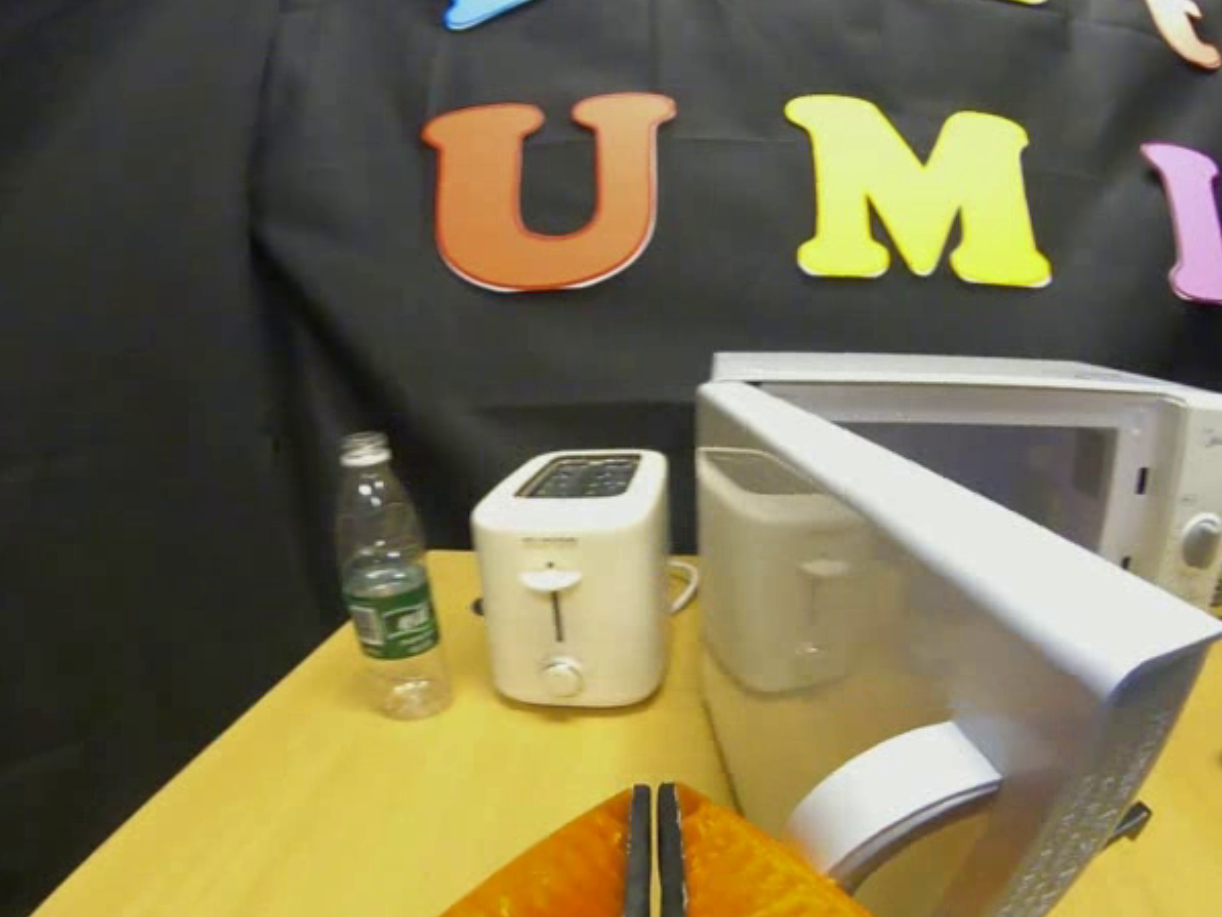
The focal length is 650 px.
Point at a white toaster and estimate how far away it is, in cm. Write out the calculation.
Location: (575, 511)
Endpoints: (481, 580), (666, 577)
Apparent size = √((666 − 481)² + (580 − 577)²) = 185 px
True size ≈ 12.3 cm
Distance from the camera = focal length × true size / apparent size = 650 × 12.3 / 185 = 43.2 cm
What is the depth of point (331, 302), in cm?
68.1
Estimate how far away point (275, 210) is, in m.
0.629
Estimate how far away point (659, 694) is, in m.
0.459
